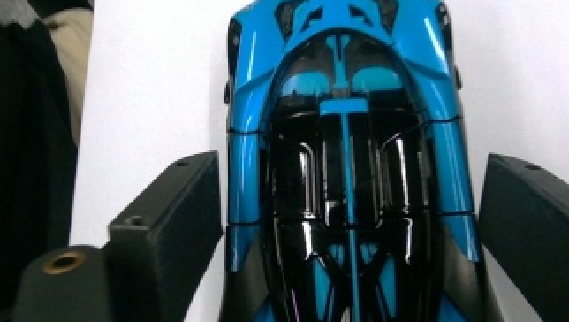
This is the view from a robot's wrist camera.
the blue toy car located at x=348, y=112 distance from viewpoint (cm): 8
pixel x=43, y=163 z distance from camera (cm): 22
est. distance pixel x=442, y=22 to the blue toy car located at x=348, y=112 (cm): 4
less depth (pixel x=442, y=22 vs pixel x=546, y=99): pixel x=442, y=22
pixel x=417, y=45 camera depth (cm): 9
